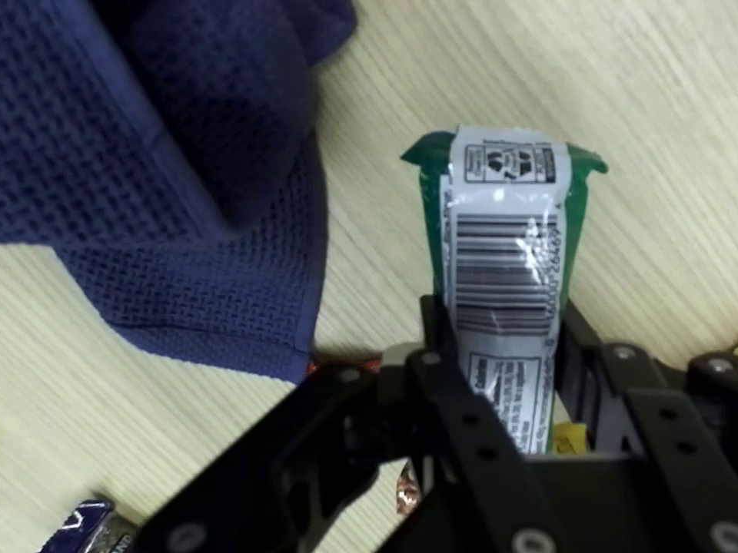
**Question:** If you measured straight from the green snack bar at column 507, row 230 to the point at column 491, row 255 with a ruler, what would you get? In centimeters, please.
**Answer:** Approximately 0.8 centimeters.

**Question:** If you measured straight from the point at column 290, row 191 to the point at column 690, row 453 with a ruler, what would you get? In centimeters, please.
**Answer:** Approximately 17.0 centimeters.

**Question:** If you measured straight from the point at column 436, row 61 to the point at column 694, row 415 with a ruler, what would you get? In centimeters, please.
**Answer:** Approximately 15.4 centimeters.

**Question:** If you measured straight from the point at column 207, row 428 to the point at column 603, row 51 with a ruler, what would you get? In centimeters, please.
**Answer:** Approximately 24.3 centimeters.

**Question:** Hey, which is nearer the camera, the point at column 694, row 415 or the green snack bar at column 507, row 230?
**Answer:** Should be the point at column 694, row 415.

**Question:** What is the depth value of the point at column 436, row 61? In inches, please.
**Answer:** Depth: 8.1 inches.

